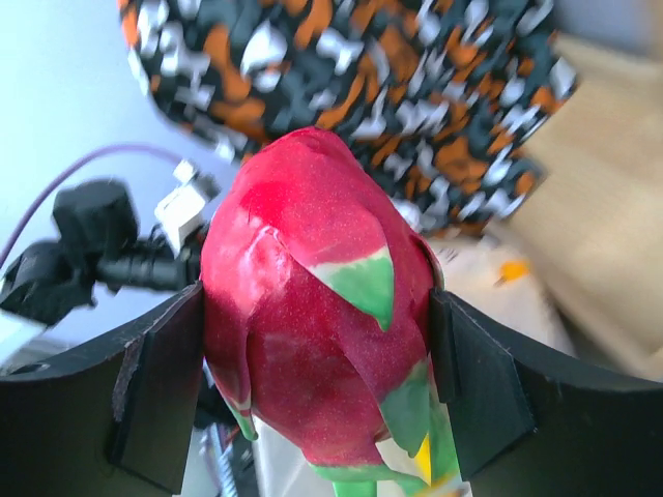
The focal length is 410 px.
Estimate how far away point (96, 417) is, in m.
0.07
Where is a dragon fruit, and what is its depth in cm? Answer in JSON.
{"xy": [300, 259], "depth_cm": 10.6}
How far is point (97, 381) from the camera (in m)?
0.07
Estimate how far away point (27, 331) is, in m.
0.42
